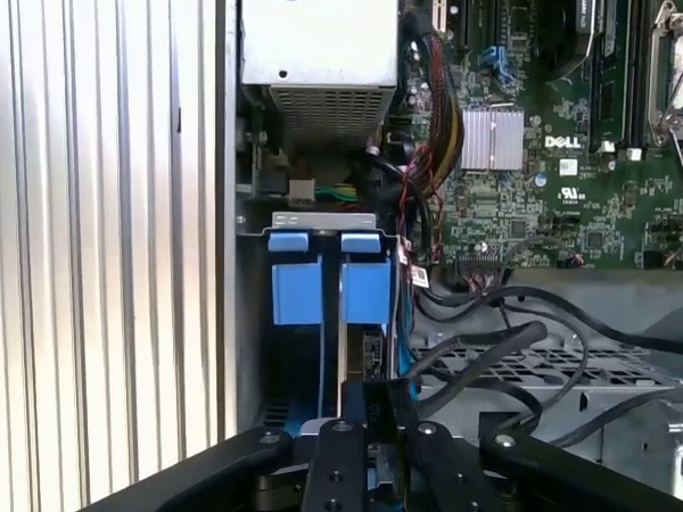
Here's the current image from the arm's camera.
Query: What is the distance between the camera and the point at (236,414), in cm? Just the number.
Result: 18.8
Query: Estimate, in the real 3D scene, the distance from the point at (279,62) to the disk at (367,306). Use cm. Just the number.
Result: 10.6
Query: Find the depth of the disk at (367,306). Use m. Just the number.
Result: 0.194
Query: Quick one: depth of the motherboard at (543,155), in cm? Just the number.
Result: 33.1
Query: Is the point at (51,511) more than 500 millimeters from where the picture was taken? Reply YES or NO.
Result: NO
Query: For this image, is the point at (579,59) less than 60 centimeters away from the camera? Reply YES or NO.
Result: YES
